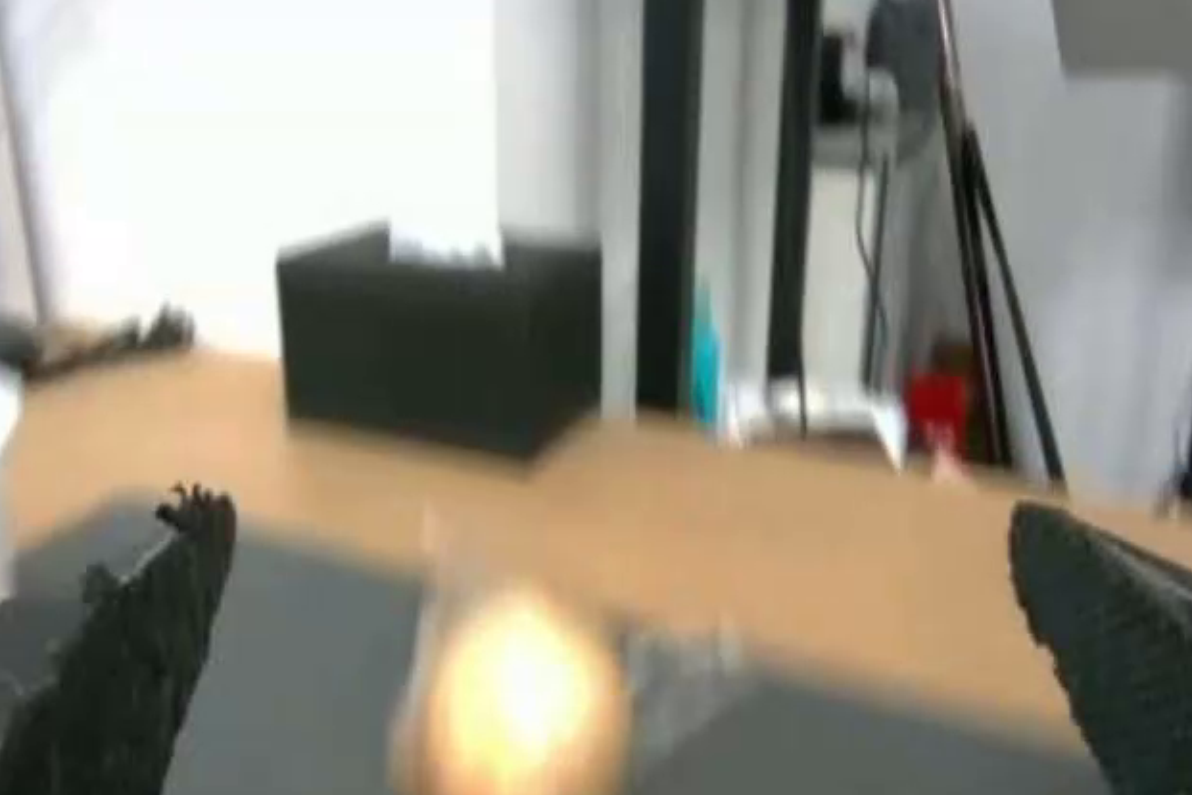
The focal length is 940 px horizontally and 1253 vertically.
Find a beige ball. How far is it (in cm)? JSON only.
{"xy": [519, 753], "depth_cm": 30.7}
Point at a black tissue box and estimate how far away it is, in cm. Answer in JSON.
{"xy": [473, 356], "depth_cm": 59.7}
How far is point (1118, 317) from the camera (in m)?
2.442
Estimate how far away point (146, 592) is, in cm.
10.2
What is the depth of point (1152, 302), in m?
2.401
